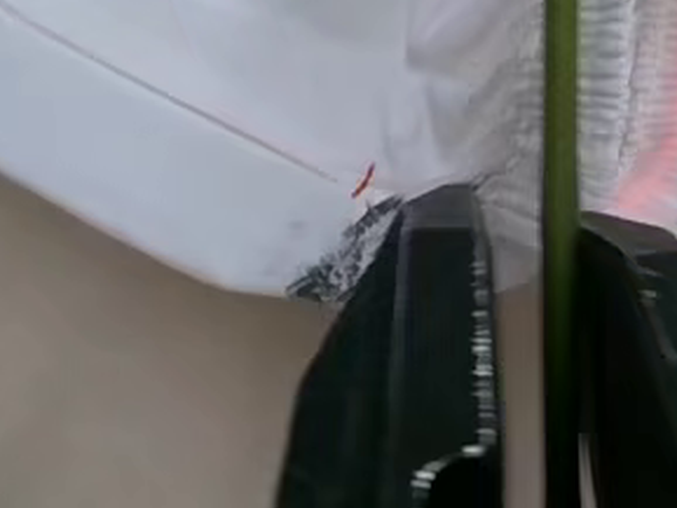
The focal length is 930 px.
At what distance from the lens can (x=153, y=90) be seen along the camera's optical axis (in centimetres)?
19.9

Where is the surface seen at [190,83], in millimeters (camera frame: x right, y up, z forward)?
(-31, 37, 202)

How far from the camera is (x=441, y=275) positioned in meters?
0.073

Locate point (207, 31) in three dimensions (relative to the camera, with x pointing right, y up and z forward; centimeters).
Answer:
(-2.9, 5.0, 20.9)

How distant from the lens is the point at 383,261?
76mm

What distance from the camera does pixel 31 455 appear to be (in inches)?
7.68

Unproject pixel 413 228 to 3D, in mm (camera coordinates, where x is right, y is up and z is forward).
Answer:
(6, 2, 78)

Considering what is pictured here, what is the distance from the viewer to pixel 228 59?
0.208 metres

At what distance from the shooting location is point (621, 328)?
0.235 ft

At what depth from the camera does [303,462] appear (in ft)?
0.205

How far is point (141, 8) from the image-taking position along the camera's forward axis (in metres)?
0.207

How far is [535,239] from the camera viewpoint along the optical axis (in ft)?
0.310
